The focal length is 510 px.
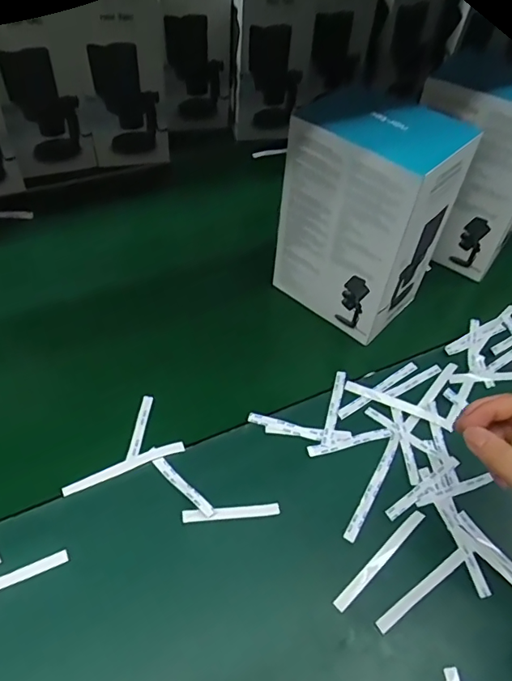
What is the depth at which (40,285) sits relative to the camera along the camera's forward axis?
0.748 meters

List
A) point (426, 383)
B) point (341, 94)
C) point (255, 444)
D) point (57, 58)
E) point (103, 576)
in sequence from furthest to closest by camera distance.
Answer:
point (341, 94) → point (57, 58) → point (426, 383) → point (255, 444) → point (103, 576)

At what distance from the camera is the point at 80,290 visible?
75.2 centimetres

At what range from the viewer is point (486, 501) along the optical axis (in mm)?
479

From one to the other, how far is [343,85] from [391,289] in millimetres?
505

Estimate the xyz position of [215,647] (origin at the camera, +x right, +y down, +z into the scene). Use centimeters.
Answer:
(-3.1, 23.9, 39.7)

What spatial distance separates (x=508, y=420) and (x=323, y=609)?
0.214 metres

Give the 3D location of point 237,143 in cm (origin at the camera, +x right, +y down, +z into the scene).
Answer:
(-3.2, -34.4, 88.9)

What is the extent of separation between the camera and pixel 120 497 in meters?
0.472

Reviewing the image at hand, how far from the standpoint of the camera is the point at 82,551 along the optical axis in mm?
440

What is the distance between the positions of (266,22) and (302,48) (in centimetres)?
7.3

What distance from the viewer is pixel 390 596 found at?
427 mm

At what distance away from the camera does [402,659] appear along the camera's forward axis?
400mm

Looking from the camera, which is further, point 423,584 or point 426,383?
point 426,383

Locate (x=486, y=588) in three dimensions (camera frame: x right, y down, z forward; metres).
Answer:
(0.196, 0.211, 0.435)

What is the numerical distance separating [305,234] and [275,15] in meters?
0.400

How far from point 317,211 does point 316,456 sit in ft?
0.831

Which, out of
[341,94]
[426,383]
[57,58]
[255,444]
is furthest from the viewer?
[341,94]

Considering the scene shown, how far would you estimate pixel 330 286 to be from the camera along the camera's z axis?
0.596 metres

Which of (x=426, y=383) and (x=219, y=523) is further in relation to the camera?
(x=426, y=383)

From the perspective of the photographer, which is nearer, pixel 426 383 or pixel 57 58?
pixel 426 383

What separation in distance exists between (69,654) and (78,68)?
69.6 cm

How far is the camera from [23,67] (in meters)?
0.680
